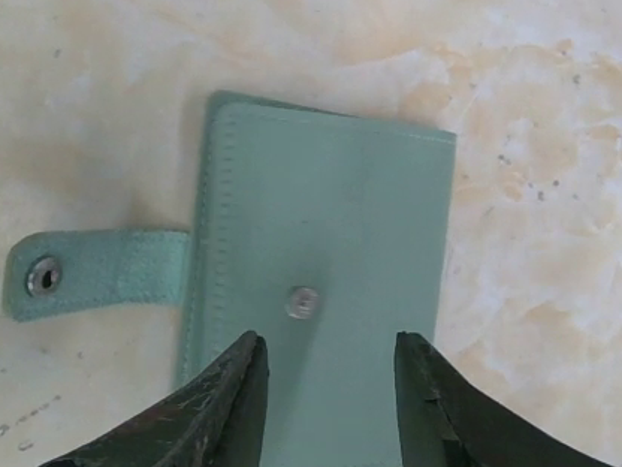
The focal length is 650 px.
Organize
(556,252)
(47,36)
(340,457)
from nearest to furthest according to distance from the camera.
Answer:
(47,36)
(340,457)
(556,252)

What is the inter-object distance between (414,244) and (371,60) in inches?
2.34

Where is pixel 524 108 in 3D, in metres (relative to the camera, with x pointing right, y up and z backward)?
(0.074, 0.043, -0.220)

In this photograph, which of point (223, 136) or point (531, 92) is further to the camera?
point (531, 92)

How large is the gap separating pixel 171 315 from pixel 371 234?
0.065 m

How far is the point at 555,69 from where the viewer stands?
0.223 metres

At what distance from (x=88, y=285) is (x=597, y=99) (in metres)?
0.183

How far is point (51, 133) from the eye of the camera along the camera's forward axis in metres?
0.175

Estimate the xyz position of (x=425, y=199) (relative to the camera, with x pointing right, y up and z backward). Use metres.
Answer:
(0.037, 0.011, -0.208)

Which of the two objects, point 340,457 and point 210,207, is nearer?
point 210,207

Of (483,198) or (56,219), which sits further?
(483,198)

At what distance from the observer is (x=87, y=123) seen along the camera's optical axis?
17.7cm

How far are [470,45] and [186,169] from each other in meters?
0.101

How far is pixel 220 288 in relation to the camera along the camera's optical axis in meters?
0.188

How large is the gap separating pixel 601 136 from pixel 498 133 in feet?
0.149

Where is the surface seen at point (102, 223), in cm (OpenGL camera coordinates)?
(-5.7, 0.3, -18.1)

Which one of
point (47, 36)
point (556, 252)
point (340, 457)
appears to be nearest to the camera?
point (47, 36)

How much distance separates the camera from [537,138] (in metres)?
0.223

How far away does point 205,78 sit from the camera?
18.6cm

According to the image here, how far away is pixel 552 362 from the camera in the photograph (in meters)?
0.235

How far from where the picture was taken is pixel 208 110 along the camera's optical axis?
0.613 ft

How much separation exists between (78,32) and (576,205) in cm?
17.3

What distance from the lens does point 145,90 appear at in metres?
0.181
